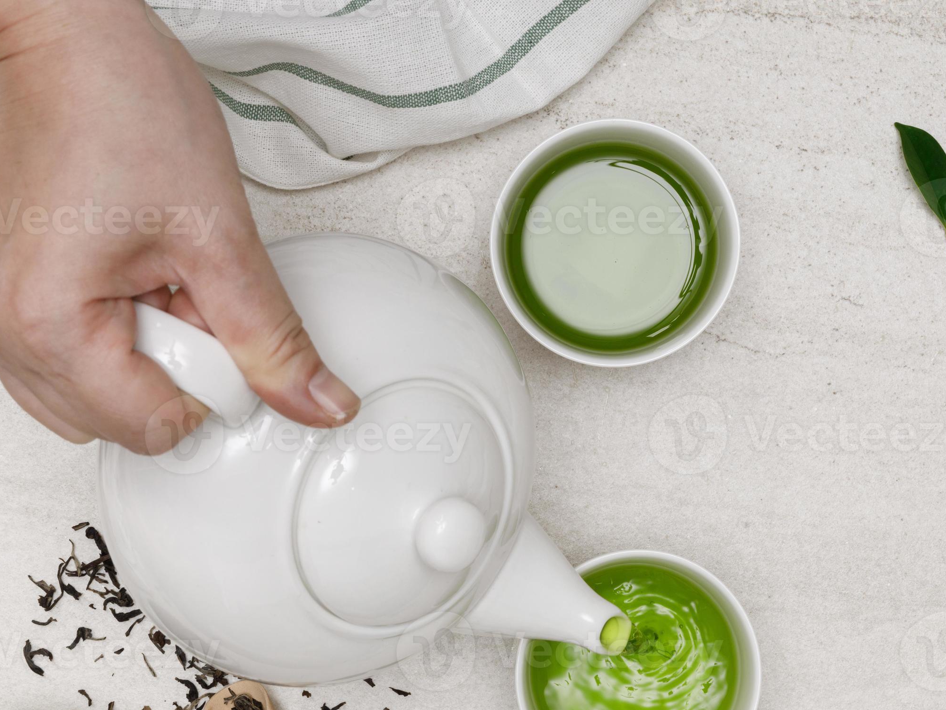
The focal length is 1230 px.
How far away does the teapot lid sit from the point where this was shot? Tell me briefly.
Answer:
35.8 cm or so.
how far the white ceramic teapot at x=354, y=489 from the teapot spout at x=548, y=599
Tell me briefly.
Answer:
~9.3 cm
What's the camera depth reading for point x=877, y=122? Answer in a sentence.
Answer:
That's 56.5 cm.
Please report the distance between the lens and the teapot spout. Answer in a sentence.
Answer:
That's 41.8 cm.
In three-dimensional space, how far apart are the teapot lid at x=403, y=506 and point x=299, y=60? Tell me briefly.
Answer:
Just about 24.3 cm.
At what distance from the camera does the white ceramic teapot appear? Tell me briefly.
Answer:
35.6 cm from the camera.
